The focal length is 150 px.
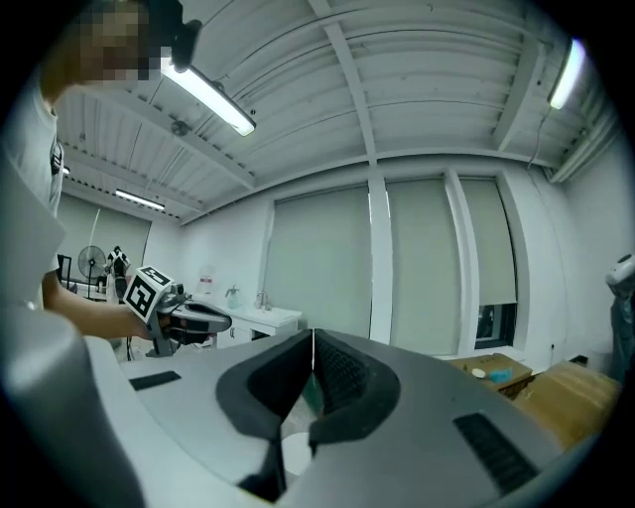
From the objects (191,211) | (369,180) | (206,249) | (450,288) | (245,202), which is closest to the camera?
(450,288)

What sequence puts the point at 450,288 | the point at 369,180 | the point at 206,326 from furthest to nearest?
the point at 369,180 > the point at 450,288 > the point at 206,326

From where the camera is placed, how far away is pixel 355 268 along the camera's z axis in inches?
66.79

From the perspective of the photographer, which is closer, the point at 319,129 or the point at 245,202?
the point at 319,129

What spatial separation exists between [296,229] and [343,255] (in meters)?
0.80

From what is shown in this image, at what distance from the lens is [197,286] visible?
6.496ft

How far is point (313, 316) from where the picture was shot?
5.860ft

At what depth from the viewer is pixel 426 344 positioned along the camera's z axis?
48.52 inches

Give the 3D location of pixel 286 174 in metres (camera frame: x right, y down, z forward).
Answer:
(-0.427, -1.162, 1.963)

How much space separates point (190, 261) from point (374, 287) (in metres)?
4.20

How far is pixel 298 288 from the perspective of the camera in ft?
6.35

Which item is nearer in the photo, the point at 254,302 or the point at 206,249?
the point at 254,302

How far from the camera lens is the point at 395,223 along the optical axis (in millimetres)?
1612

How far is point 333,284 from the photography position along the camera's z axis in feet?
5.78

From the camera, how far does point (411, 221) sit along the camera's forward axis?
154.1cm

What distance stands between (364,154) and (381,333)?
199.0cm

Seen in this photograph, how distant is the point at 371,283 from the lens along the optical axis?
1597mm

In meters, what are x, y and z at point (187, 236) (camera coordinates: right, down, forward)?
(-3.772, -0.550, 3.565)

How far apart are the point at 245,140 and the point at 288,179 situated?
2.535 feet

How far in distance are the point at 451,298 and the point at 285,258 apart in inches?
82.80

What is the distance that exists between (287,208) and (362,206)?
45.37 inches

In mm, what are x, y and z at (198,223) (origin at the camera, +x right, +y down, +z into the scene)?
(-3094, -838, 3322)

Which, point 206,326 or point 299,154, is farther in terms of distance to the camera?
point 299,154
